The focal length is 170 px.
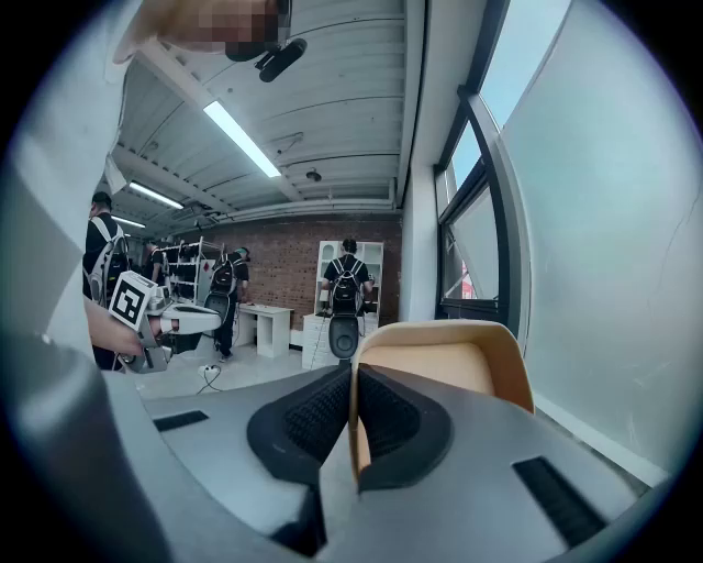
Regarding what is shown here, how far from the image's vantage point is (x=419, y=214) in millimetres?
1543

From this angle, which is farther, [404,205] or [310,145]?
[404,205]

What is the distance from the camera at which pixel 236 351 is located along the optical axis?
2173 mm

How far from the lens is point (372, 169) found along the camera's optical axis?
2.141 m

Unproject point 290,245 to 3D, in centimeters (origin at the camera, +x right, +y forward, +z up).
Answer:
(-119.9, 295.6, 65.1)

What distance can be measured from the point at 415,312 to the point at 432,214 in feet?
3.252

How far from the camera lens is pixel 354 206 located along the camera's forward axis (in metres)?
2.514

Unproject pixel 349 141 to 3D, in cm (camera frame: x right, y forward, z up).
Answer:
(-5.5, 164.1, 167.0)

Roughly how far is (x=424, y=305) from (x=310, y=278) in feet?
6.567

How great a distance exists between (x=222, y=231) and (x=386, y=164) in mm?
3879

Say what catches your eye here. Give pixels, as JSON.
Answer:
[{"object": "tan container", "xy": [446, 362]}]

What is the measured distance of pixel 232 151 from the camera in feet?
5.370

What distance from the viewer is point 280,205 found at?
2.632 metres

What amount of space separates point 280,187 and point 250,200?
1.102 metres

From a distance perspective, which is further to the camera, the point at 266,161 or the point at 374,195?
the point at 374,195

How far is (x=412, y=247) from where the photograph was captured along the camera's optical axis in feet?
5.176

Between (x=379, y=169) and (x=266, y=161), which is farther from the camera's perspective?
(x=379, y=169)

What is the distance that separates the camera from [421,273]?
1.491 metres
